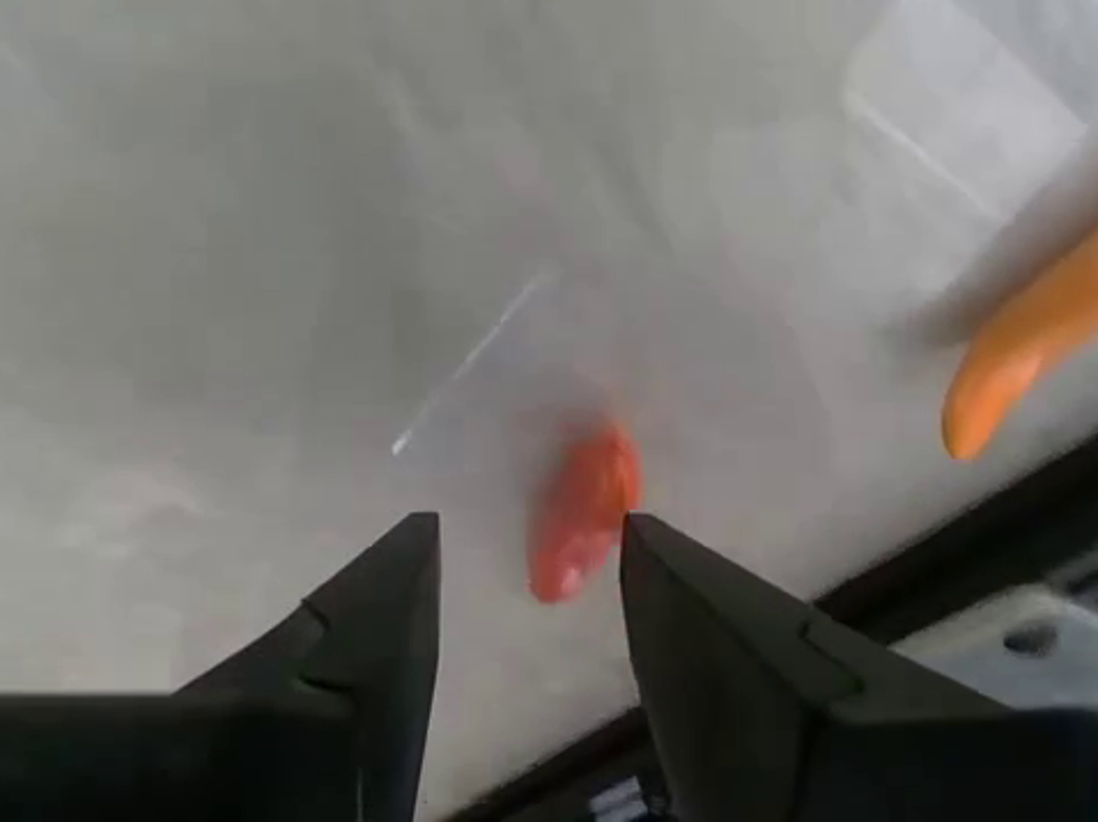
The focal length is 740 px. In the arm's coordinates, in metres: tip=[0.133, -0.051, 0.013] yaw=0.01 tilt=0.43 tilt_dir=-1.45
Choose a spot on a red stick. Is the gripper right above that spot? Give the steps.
Red stick: pixel (584, 513)
Going straight down, the gripper lands at: (523, 447)
Offset right in the picture: about 0.011 m
Offset up in the picture: about -0.013 m
Picture right, in the arm's axes = (cos(yaw), sin(yaw)) = (cos(0.01), sin(0.01)) = (1.000, 0.010)
Picture up, in the arm's axes = (-sin(yaw), cos(yaw)) = (-0.010, 1.000)
Move = offset right * picture right + offset up * picture up = 0.011 * (1.000, 0.010) + (-0.013) * (-0.010, 1.000) = (0.011, -0.013) m
Target = tip + move = (0.133, -0.051) + (0.011, -0.013) = (0.144, -0.064) m
Length of the move = sqrt(0.011^2 + (-0.013)^2) = 0.017 m
Lined up (within 0.02 m)? 0.017 < 0.02, so yes
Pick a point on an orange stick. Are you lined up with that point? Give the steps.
Orange stick: pixel (1085, 306)
Going straight down, the gripper lands at: (523, 447)
Offset right in the picture: about 0.072 m
Offset up in the picture: about 0.031 m
Picture right, in the arm's axes = (cos(yaw), sin(yaw)) = (cos(0.01), sin(0.01)) = (1.000, 0.010)
Picture up, in the arm's axes = (-sin(yaw), cos(yaw)) = (-0.010, 1.000)
Move = offset right * picture right + offset up * picture up = 0.072 * (1.000, 0.010) + 0.031 * (-0.010, 1.000) = (0.072, 0.032) m
Target = tip + move = (0.133, -0.051) + (0.072, 0.032) = (0.205, -0.019) m
Length of the move = sqrt(0.072^2 + 0.032^2) = 0.079 m
Lined up (within 0.02 m)? 0.079 >= 0.02, so no
